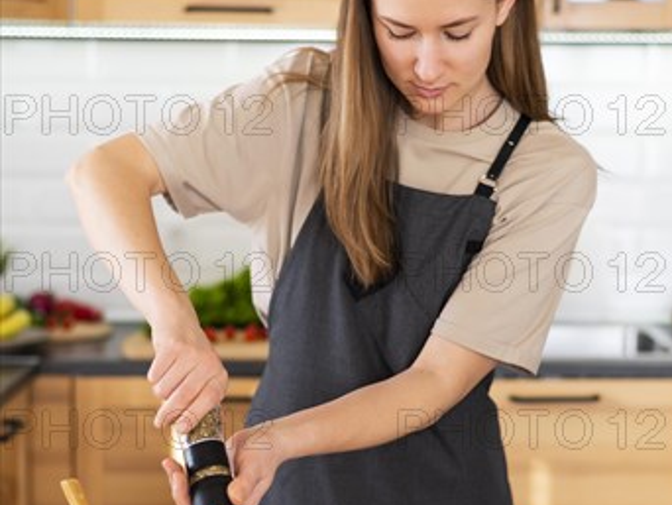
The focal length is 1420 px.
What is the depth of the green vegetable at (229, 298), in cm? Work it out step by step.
Edges: (191, 302), (251, 284)
True size ≈ 13.5 cm
Apparent size = √((251 - 191)² + (302 - 284)²) = 63 px
Depth = focal length · true size / apparent size = 1420 · 13.5 / 63 = 304.3 cm
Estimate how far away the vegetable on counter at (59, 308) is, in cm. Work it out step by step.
Edges: (25, 300), (103, 323)
True size ≈ 18.4 cm
Apparent size = √((103 - 25)² + (323 - 300)²) = 81 px
Depth = focal length · true size / apparent size = 1420 · 18.4 / 81 = 322.6 cm
